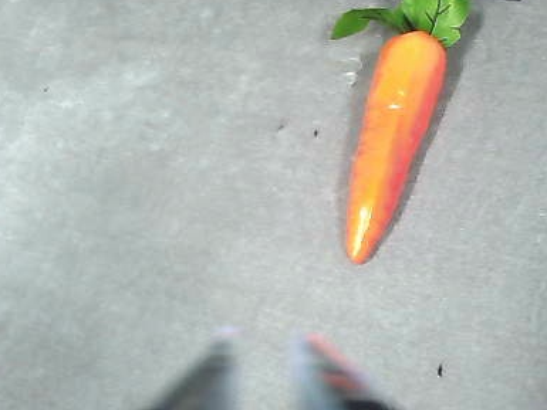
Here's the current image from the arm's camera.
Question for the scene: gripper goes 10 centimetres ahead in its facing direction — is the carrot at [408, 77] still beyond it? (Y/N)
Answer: Y
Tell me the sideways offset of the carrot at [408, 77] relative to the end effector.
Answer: Roughly 8.0 centimetres right.
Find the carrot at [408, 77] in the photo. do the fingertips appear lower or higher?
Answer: In the photo, the fingertips appear lower than the carrot at [408, 77].
